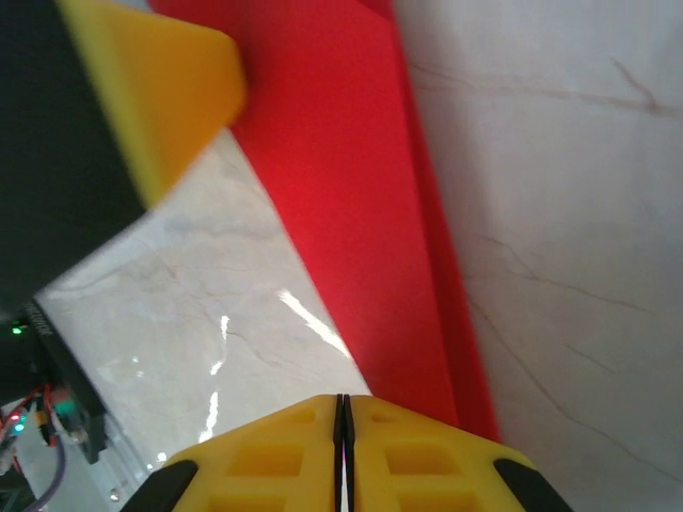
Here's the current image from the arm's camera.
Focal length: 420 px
**Question:** Depth to the spot at pixel <491, 157>, please. Round it. Tell me briefly.
**Answer:** 7 cm from the camera.

**Question:** Depth estimate for the spot at pixel <481, 334>, please. Round it. Tell me briefly.
**Answer:** The camera is 8 cm from the spot at pixel <481, 334>.

**Question:** Farther one, the spot at pixel <91, 265> or the spot at pixel <336, 426>? Tell me briefly.
**Answer:** I think the spot at pixel <91, 265>.

**Question:** How far off is the spot at pixel <98, 171> from whoever took this picture? Round it. Tell me briefly.
**Answer:** I'd estimate 7 cm.

**Question:** Depth to the spot at pixel <456, 249>, please. Round it. Tell me briefly.
**Answer:** Roughly 8 cm.

**Question:** Estimate the camera's range to the spot at pixel <231, 411>. Round it. Tell me briefly.
**Answer:** Its depth is about 16 cm.

